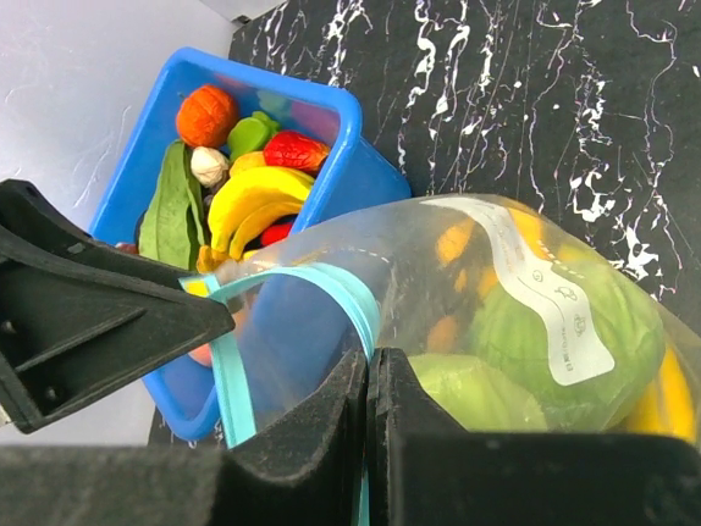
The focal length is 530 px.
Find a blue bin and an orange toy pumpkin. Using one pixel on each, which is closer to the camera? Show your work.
Blue bin: at (314, 109), depth ≈ 44.1 cm
Orange toy pumpkin: at (207, 116), depth ≈ 61.0 cm
Depths: 44.1 < 61.0
Closer to the camera: blue bin
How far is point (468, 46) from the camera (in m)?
0.508
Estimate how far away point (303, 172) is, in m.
0.563
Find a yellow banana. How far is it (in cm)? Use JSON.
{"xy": [279, 208], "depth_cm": 55.1}
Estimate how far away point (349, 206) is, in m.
0.431
